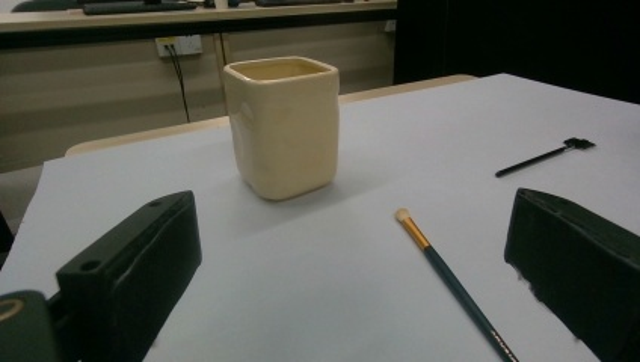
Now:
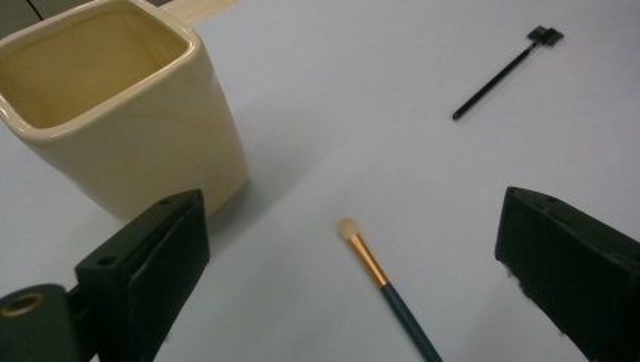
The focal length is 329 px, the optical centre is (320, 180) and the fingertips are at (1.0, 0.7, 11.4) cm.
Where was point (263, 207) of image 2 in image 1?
[340, 198]
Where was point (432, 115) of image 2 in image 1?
[479, 172]
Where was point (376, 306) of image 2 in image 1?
[419, 260]
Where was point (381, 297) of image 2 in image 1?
[423, 255]
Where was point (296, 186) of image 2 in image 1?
[367, 191]
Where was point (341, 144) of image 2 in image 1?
[406, 175]
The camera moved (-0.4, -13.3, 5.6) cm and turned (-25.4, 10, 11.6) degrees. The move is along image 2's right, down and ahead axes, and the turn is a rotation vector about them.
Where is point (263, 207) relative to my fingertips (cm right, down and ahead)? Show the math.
Same point in image 1: (340, 198)
Lens distortion: small
Without the rotation = (340, 198) rotated by (25.4, -10, -11.6) degrees = (269, 47)
Disparity in y = 47 - 207 = -160 px
Pixels from centre = 47 - 180 = -133 px
Depth = (focal length × move down - pixels from centre × move ahead) / disparity = (329 × (-13.3) - (-133) × 5.6) / (-160) = (-4375.7 - (-744.8)) / (-160) = -3630.9 / (-160) = 22.7 cm
Right of the camera = (x - centre x) × depth / focal length = (263 - 320) × 22.7 / 329 = -3.9 cm
Down from the camera = (y - centre y) × depth / focal length = (207 - 180) × 22.7 / 329 = 1.9 cm
From the fingertips = (right, down, depth) - fingertips = (-3.9, 1.9, 22.7) - (1.0, 0.7, 11.4) = (-4.9, 1.2, 11.3) cm
If I closed now, would that point be between the fingertips? no
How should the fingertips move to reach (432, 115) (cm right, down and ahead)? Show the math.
Same point in image 1: (479, 172)
Lens distortion: small
Without the rotation = (479, 172) rotated by (25.4, -10, -11.6) degrees = (408, -9)
Disparity in y = -9 - 115 = -124 px
Pixels from centre = -9 - 180 = -189 px
Depth = (focal length × move down - pixels from centre × move ahead) / disparity = (329 × (-13.3) - (-189) × 5.6) / (-124) = (-4375.7 - (-1058.4)) / (-124) = -3317.3 / (-124) = 26.8 cm
Right of the camera = (x - centre x) × depth / focal length = (432 - 320) × 26.8 / 329 = 9.1 cm
Down from the camera = (y - centre y) × depth / focal length = (115 - 180) × 26.8 / 329 = -5.3 cm
From the fingertips = (right, down, depth) - fingertips = (9.1, -5.3, 26.8) - (1.0, 0.7, 11.4) = (8.1, -6.0, 15.4) cm
If I closed now, would that point be between the fingertips? no
